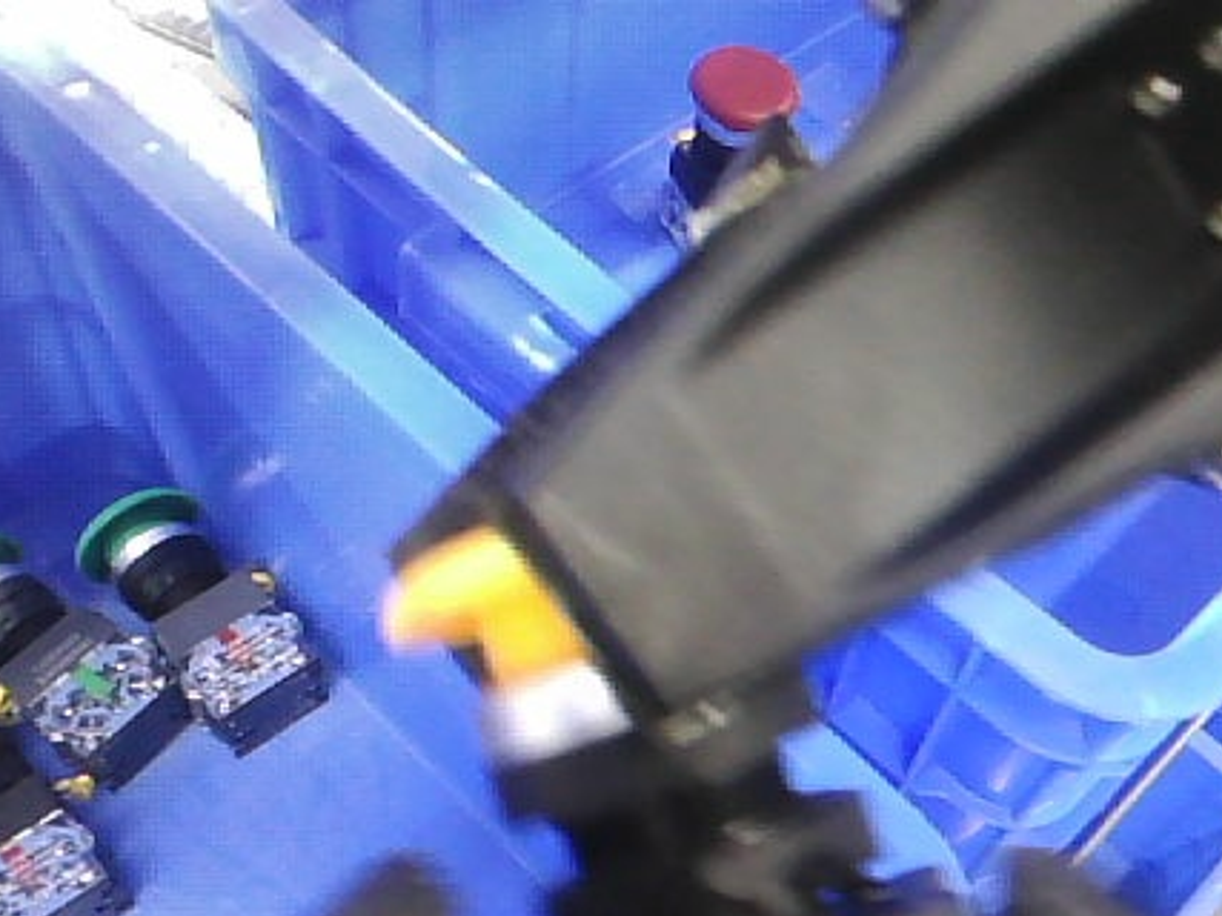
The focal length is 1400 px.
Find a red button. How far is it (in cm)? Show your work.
Position in the image: (745, 87)
Endpoints: (691, 88), (797, 88)
Size in the image = 797 - 691 = 106 px
Actual size ≈ 3.8 cm
Depth = focal length * actual size / size in the image = 1400 * 3.8 / 106 = 50.2 cm
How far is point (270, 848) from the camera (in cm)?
40.7
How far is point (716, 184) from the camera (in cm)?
51.4
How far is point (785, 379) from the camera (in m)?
0.099
